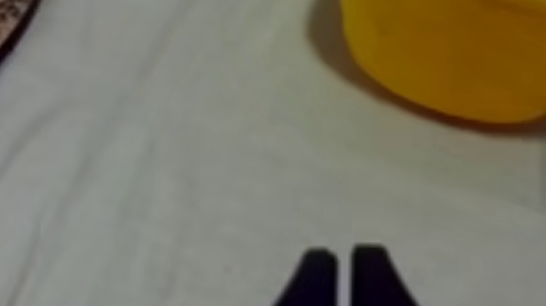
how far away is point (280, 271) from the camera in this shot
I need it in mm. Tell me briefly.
The z-distance from the camera to point (280, 271) is 291 mm.
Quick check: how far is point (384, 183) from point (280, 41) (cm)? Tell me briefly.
Going straight from point (384, 183) to point (280, 41) covers 10.6 cm.
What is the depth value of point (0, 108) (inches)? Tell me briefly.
Looking through the camera, point (0, 108) is about 12.8 in away.
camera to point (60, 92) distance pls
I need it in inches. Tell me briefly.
Along the camera's viewing axis, point (60, 92) is 13.2 in out.
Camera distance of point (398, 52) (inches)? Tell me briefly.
Point (398, 52) sits 13.2 in from the camera.
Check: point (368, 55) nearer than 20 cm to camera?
no
